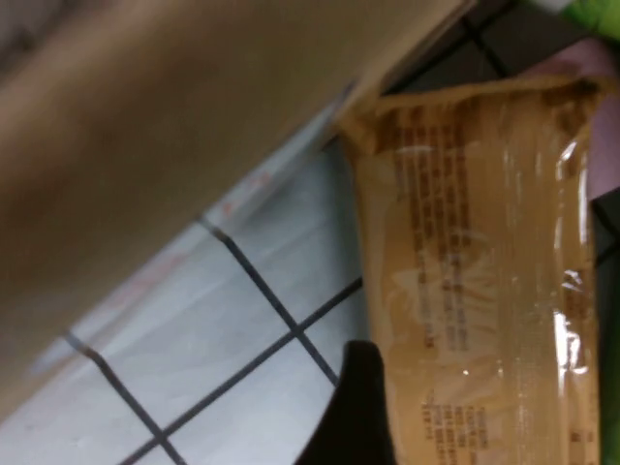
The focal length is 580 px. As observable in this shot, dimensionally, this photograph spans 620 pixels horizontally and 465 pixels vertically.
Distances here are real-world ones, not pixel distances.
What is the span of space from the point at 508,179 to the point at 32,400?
136 millimetres

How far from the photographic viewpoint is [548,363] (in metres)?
0.140

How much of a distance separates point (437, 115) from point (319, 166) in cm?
4.7

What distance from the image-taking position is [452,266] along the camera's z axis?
0.452ft

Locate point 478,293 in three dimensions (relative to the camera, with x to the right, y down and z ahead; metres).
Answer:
(0.041, 0.012, 0.139)

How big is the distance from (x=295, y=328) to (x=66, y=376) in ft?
0.211

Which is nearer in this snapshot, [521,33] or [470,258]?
[470,258]

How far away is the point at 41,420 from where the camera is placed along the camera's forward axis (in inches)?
6.31

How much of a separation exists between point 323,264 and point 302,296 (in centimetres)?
1.1

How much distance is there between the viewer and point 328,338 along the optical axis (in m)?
0.171

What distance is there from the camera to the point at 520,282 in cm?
13.6

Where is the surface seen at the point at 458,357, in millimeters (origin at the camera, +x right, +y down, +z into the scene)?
(37, 29, 144)

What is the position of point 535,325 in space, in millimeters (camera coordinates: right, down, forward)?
(54, 20, 138)

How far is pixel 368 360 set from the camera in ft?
0.333

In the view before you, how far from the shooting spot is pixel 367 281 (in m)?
0.145

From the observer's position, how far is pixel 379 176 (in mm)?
136

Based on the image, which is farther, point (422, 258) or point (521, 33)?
point (521, 33)

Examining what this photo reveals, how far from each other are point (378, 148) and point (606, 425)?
0.106 meters

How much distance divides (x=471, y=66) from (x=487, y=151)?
56mm

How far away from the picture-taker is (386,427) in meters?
0.080
